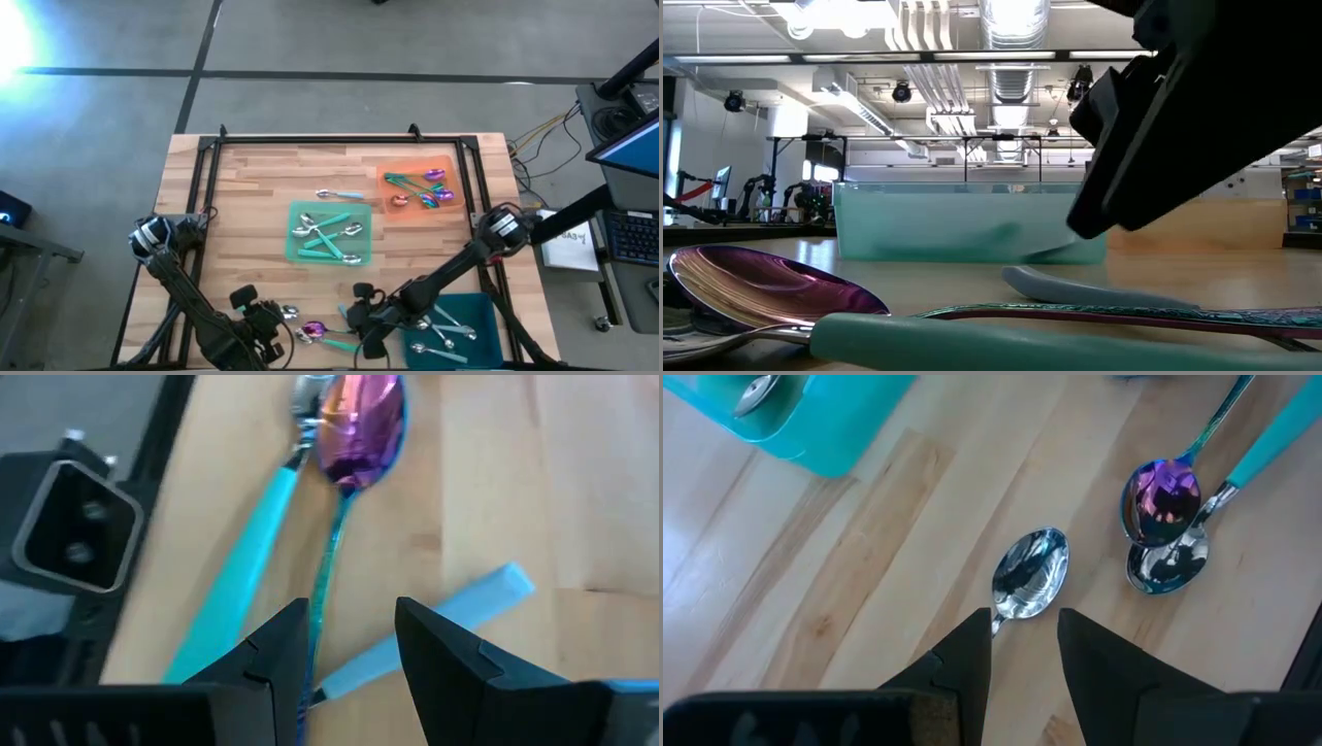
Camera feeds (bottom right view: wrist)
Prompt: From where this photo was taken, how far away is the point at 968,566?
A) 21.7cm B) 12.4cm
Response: A

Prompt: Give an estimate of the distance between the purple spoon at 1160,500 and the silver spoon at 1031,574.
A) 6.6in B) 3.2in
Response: B

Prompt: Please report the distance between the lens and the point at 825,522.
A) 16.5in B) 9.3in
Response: B

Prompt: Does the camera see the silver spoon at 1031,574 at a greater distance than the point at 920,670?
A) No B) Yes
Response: B

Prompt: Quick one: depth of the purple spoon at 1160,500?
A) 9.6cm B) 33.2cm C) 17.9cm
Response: C

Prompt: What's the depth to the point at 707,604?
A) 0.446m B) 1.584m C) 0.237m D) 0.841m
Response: C

